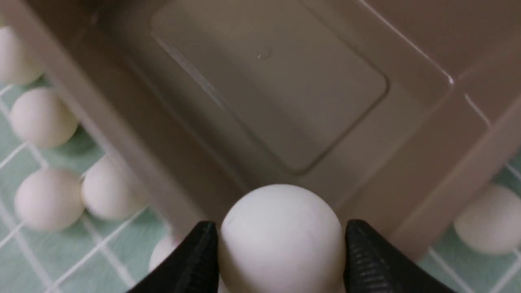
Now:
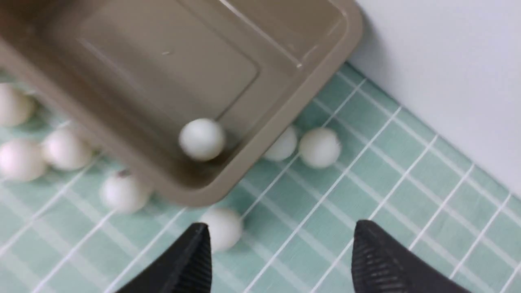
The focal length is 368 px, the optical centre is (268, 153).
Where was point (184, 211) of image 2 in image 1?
hidden
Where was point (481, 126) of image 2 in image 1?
out of view
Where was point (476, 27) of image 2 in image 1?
out of view
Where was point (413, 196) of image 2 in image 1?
out of view
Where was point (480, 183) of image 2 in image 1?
out of view
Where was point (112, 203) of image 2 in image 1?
hidden
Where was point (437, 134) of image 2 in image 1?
out of view
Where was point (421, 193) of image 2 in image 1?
out of view
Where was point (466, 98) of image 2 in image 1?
out of view
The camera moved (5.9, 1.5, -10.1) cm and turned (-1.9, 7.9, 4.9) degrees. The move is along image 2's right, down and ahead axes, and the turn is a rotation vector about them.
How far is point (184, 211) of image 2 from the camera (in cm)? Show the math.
In image 1: hidden, so can't triangulate
Depth by eye ≈ 36.1 cm
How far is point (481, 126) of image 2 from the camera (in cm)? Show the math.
In image 1: out of view, so can't triangulate
Depth by eye ≈ 33.3 cm
